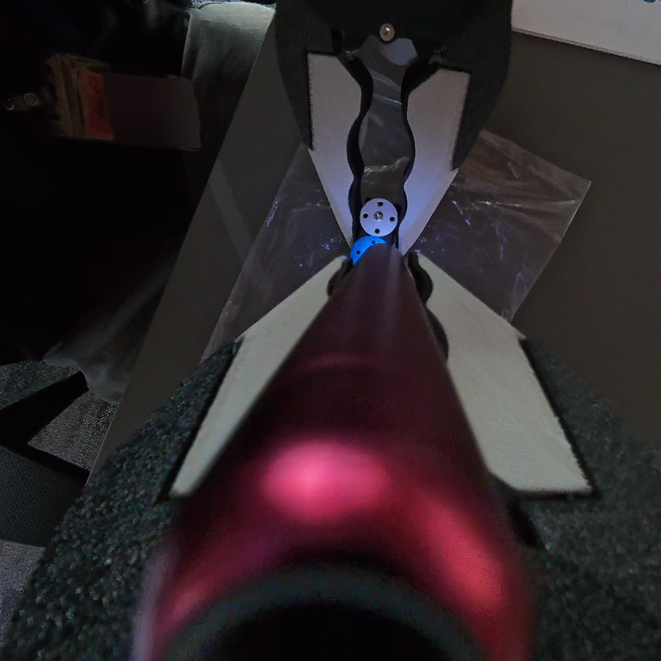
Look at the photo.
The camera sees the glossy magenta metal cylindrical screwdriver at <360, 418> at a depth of 5.3 centimetres.
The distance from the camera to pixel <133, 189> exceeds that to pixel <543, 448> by 35.1 centimetres.
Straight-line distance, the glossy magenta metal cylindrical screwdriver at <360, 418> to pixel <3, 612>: 179.6 centimetres.
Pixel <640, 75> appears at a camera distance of 21.1 centimetres.
